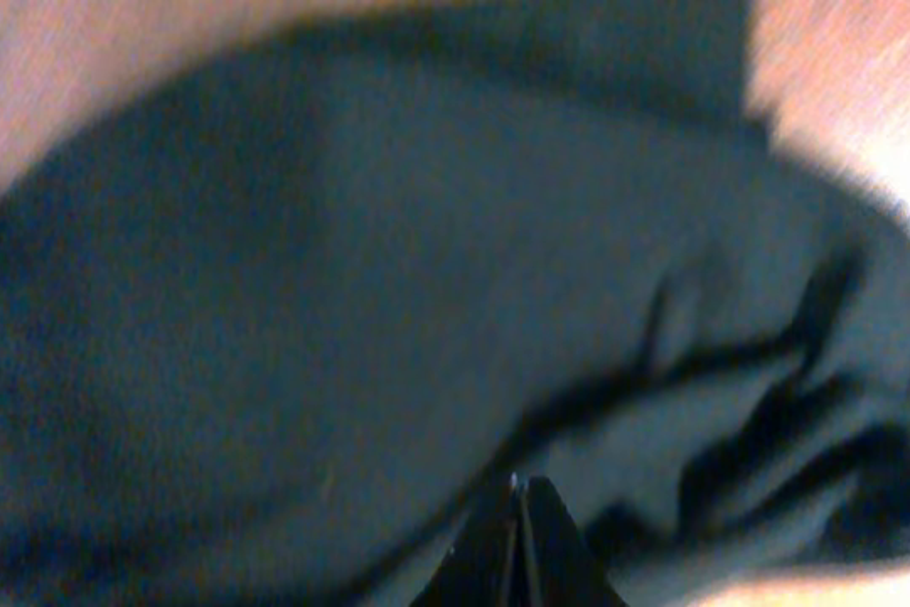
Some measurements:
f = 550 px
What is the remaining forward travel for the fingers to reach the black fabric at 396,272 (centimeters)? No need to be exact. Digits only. 16
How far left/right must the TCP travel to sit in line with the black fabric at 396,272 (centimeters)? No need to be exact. 5 left
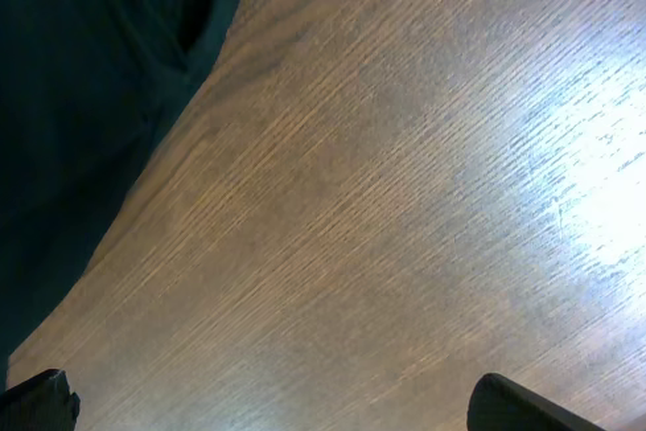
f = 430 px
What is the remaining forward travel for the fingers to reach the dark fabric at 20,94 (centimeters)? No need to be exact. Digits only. 15
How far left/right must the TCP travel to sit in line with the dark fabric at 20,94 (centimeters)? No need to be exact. 12 left
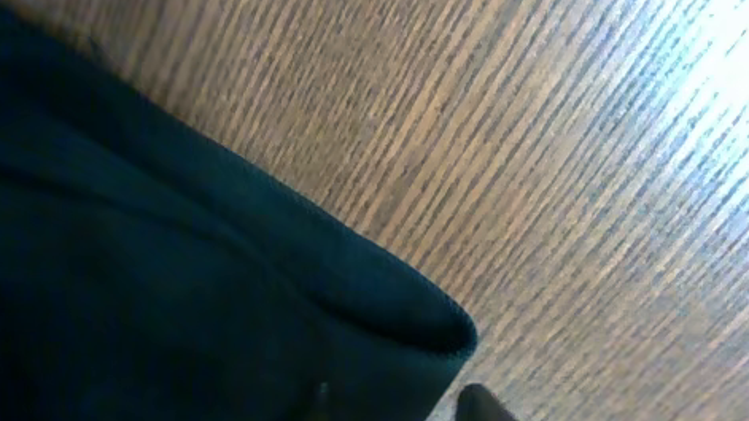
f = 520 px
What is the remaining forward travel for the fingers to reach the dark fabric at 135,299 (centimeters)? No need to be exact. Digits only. 2
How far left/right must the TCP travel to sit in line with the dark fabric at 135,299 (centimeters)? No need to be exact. 5 left
